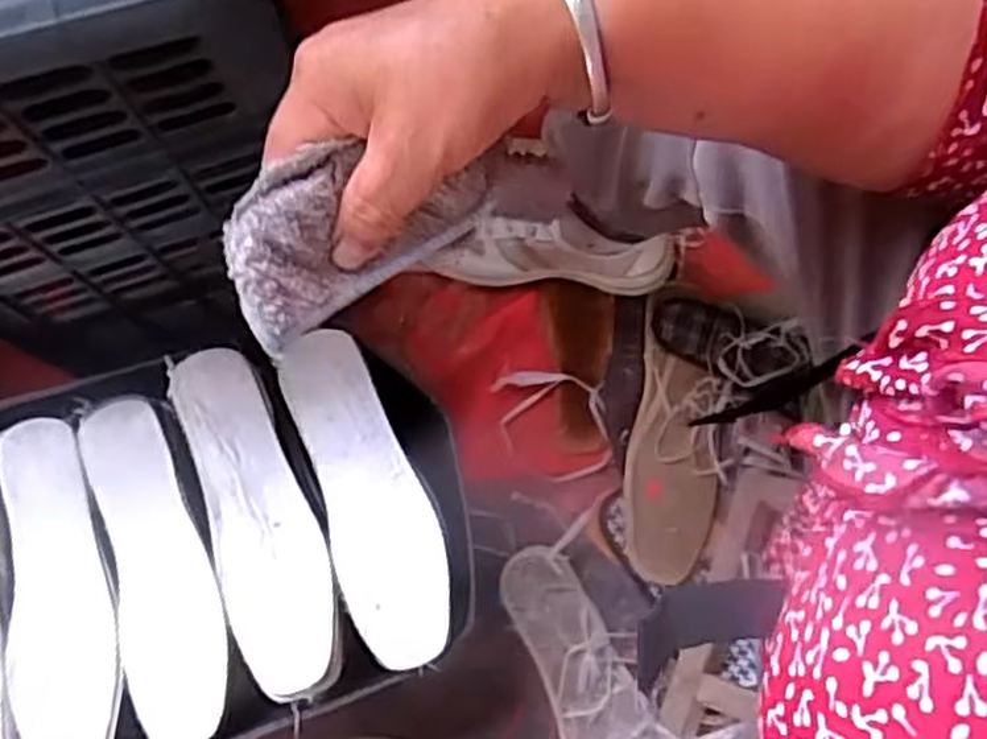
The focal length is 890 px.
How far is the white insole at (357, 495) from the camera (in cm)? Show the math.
Opposite edges: (322, 328), (423, 666)
True size ≈ 24.2 cm
Size in the image = √((423 - 322)² + (666 - 328)²) = 353 px
Depth = focal length × true size / size in the image = 890 × 24.2 / 353 = 61.0 cm
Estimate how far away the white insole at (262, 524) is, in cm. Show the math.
Opposite edges: (214, 348), (306, 698)
True size ≈ 24.5 cm
Size in the image = √((306 - 214)² + (698 - 348)²) = 362 px
Depth = focal length × true size / size in the image = 890 × 24.5 / 362 = 60.2 cm
